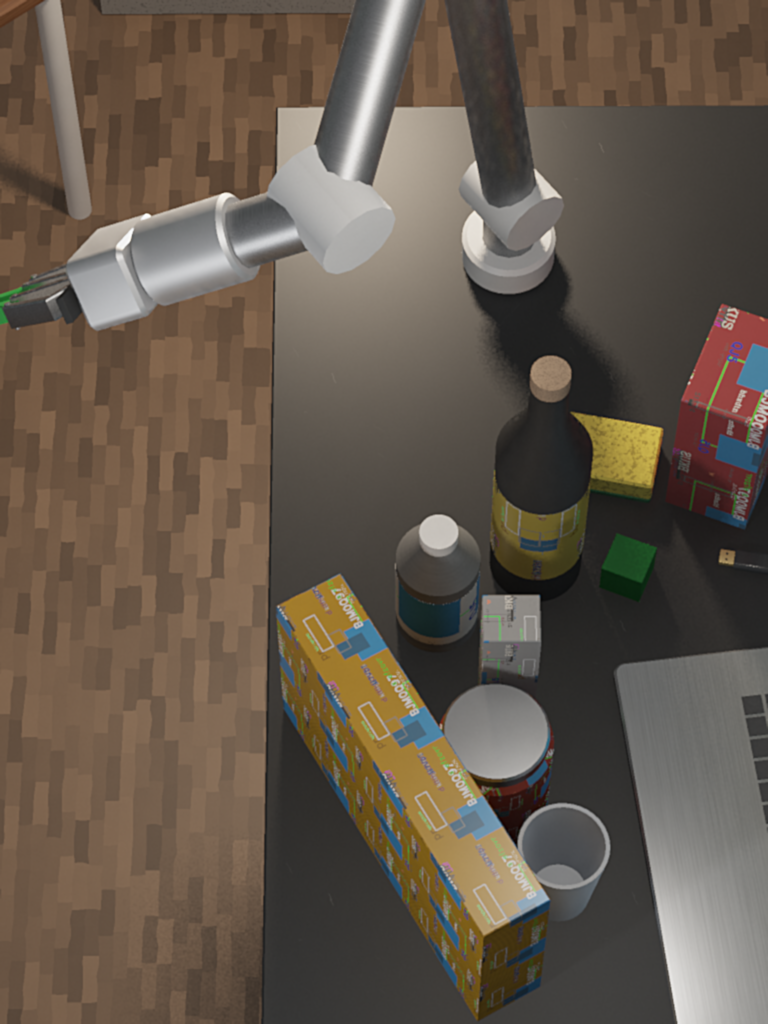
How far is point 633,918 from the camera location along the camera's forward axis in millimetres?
2440

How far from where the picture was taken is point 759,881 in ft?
8.009

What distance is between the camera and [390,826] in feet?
7.734

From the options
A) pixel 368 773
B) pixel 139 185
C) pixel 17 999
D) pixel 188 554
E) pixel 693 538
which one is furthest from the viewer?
pixel 139 185

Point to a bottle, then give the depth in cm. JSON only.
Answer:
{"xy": [541, 490], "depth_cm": 240.7}

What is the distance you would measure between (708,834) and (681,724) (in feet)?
0.316

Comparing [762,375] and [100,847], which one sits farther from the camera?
[100,847]

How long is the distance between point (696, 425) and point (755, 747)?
0.855ft

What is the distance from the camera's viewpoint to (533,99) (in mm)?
3840

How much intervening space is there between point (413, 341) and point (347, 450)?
12.1 centimetres

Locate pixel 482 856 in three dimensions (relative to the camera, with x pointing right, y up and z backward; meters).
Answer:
(0.071, -0.249, -2.269)

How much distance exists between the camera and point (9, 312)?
7.275 ft

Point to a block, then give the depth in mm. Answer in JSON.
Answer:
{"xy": [627, 567], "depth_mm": 2547}

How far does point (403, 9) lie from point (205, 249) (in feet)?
0.697

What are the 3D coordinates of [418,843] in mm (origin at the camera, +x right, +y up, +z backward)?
(25, -243, -2294)

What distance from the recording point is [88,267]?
217.7 cm

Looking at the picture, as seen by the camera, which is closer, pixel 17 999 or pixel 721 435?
pixel 721 435

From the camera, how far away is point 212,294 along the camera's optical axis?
370.6 centimetres

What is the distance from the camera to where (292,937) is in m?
2.433
